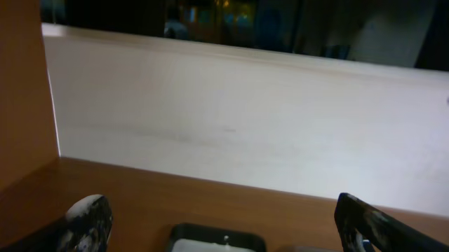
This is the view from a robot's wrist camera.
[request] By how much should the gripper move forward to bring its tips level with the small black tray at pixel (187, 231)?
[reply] 25.0 cm
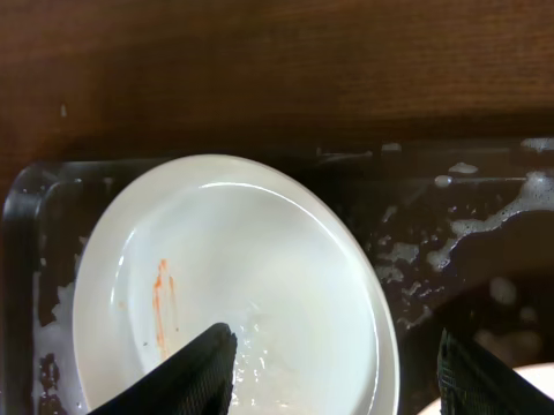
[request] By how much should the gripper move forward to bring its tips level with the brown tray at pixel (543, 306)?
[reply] 4.7 cm
